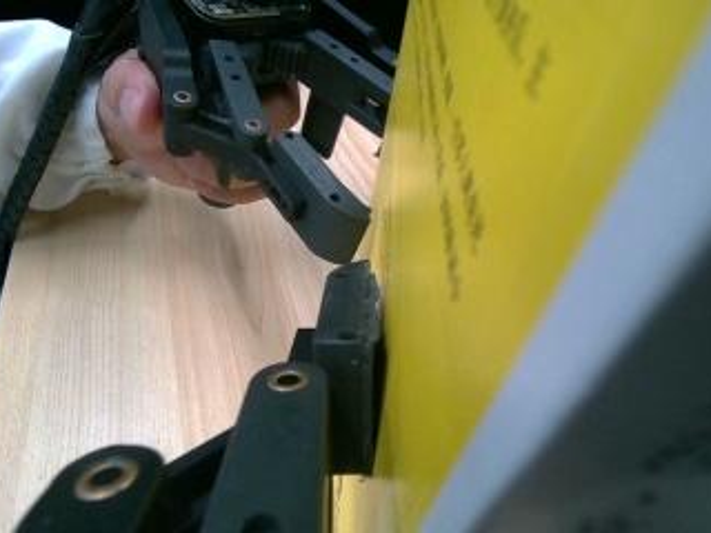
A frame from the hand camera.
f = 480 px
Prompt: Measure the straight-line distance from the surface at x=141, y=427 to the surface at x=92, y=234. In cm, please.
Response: 14.7

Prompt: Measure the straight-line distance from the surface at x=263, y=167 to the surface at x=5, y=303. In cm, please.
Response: 19.8

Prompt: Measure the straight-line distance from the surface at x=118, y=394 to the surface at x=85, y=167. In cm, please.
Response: 14.1

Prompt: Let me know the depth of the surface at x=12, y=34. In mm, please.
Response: 263

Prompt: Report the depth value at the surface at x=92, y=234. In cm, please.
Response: 30.5

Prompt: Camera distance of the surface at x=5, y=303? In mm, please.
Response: 261

